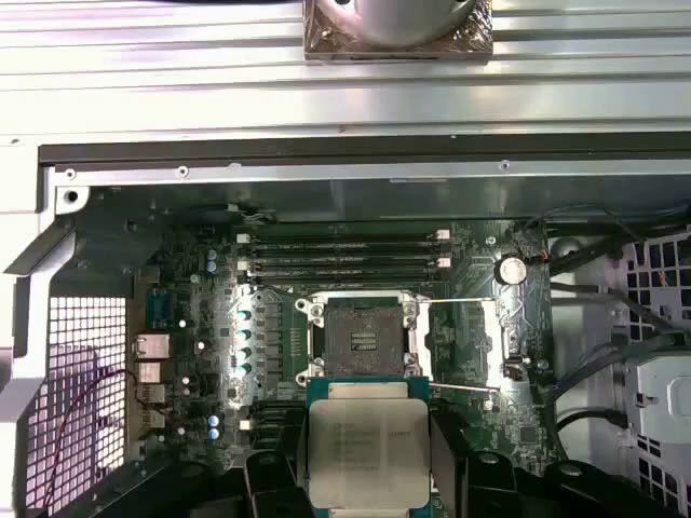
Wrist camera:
[INFO] camera depth of the cpu cover located at (464, 339): 32.4 cm
[INFO] pixel (407, 167) depth value: 18.3 cm
[INFO] pixel (68, 79) depth (from camera): 19.2 cm
[INFO] relative depth pixel (157, 263) wrt pixel (285, 43): 12.2 cm
[INFO] pixel (361, 285) distance to camera: 32.8 cm
[INFO] pixel (573, 418) distance to camera: 32.0 cm
[INFO] pixel (285, 43) / the cpu cover located at (464, 339) distance: 23.6 cm
